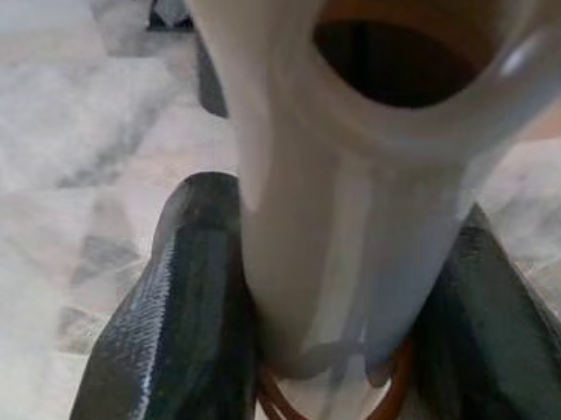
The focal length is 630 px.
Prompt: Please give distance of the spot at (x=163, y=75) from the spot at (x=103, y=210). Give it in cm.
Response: 32.6 centimetres

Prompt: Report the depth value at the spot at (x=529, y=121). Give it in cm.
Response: 6.3 centimetres

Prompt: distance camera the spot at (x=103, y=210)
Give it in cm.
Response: 100.1 centimetres

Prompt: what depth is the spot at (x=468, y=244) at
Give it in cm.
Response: 7.7 centimetres

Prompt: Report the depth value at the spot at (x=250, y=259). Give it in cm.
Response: 6.6 centimetres

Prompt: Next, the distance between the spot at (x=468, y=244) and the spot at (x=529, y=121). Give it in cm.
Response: 2.0 centimetres

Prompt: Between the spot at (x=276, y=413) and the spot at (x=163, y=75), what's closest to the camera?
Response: the spot at (x=276, y=413)

